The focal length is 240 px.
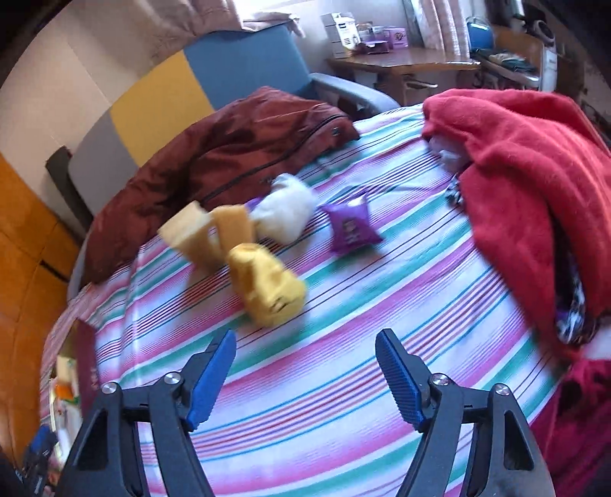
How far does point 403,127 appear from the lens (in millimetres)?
327

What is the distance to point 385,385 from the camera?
0.161 meters

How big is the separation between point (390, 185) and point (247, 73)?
748mm

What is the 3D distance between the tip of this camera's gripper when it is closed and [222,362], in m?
0.053

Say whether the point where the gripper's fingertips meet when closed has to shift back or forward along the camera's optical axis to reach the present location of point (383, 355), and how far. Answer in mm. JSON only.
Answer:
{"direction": "back", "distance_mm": 36}

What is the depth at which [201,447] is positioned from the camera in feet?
0.547

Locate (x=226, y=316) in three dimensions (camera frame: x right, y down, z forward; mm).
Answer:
(-86, 53, 244)

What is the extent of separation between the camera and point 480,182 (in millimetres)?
192

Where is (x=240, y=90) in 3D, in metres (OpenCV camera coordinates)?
(-0.229, -0.637, 0.643)

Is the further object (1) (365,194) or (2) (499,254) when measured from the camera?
(1) (365,194)

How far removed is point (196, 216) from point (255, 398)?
0.201m

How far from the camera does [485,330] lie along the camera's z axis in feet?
0.496

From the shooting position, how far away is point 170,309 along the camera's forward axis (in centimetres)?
27.4

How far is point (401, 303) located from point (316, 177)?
0.701 ft

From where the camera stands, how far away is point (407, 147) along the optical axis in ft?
0.977

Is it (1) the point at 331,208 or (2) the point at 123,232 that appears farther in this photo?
(2) the point at 123,232

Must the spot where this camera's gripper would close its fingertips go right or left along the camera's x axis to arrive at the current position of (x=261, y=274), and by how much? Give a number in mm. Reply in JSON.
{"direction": "left", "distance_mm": 37}

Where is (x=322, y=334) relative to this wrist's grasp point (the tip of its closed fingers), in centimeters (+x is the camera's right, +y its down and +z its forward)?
(1.4, 2.3, 7.4)

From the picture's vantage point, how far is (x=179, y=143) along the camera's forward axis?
1.049 ft

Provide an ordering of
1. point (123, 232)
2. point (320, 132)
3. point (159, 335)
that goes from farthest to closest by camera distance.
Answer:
point (123, 232) → point (320, 132) → point (159, 335)

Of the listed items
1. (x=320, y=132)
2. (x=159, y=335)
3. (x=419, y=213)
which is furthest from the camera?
(x=320, y=132)

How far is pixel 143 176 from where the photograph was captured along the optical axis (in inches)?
12.38

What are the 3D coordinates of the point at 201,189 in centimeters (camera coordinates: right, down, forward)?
(-16.1, -12.2, 32.6)

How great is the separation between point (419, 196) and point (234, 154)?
271 millimetres

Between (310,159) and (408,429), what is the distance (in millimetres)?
333

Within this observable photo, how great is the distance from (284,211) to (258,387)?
17.4 cm

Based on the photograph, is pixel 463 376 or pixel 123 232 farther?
pixel 123 232
